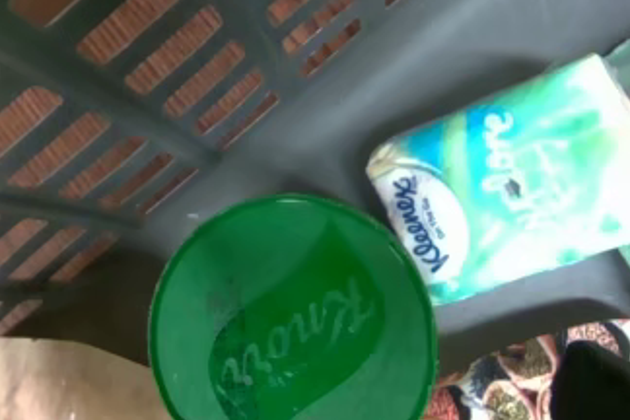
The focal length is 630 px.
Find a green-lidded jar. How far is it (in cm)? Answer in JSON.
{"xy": [290, 312], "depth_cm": 14.5}
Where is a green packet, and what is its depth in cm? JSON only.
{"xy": [520, 185], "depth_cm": 17.5}
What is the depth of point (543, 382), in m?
0.179
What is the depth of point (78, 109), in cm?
13.8
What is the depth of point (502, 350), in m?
0.191
